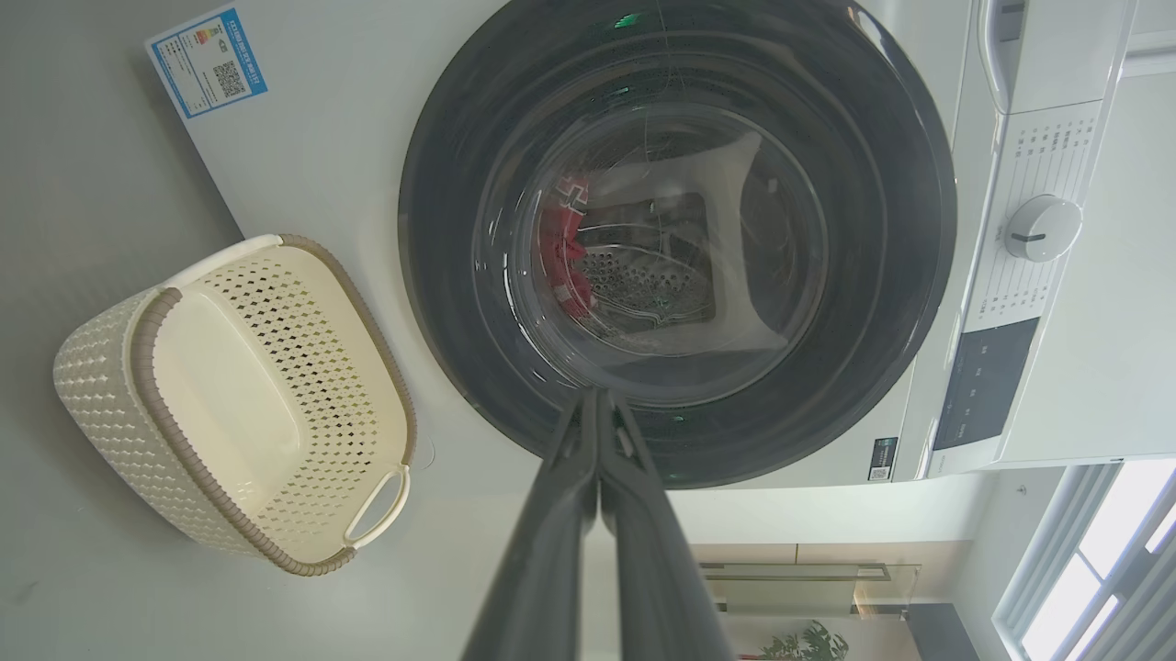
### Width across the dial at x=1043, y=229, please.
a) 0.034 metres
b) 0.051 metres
b)

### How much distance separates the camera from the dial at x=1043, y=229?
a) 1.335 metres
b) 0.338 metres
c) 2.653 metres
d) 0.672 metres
b)

